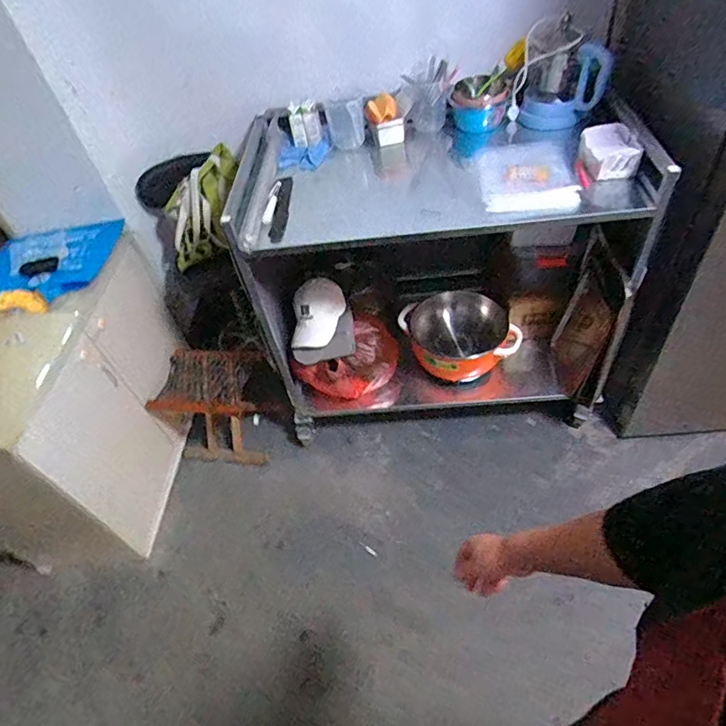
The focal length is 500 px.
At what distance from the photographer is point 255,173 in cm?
139.1

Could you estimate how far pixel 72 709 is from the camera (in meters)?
1.387

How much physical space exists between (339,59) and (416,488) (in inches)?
52.86

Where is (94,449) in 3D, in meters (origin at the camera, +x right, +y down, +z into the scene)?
(-0.786, 0.253, 1.453)

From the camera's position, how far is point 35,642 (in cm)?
150.9

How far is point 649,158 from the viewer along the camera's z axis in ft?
3.643

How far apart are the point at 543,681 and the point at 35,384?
153.5 centimetres

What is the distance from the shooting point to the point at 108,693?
1.407 metres

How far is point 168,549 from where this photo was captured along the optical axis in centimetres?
164.7

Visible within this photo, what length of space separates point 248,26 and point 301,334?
89.1 cm

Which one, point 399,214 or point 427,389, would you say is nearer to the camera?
point 399,214

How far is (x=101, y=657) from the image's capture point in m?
1.458

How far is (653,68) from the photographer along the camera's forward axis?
1.397m

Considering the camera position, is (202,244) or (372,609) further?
(202,244)

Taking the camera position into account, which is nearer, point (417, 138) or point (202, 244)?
point (417, 138)

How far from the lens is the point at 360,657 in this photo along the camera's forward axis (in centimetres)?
140.9

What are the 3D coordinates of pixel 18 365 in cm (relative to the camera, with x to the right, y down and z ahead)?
(-89.7, 0.6, 129.3)

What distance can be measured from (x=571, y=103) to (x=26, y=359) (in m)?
1.623

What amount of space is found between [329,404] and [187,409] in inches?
20.32

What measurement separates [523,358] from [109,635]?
1.670 m

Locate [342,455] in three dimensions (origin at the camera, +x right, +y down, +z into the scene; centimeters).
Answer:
(-7.4, 33.7, 181.5)

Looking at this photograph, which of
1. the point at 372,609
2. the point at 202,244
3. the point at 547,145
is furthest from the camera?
the point at 202,244

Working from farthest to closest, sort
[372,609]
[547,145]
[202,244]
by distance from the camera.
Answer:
1. [202,244]
2. [372,609]
3. [547,145]
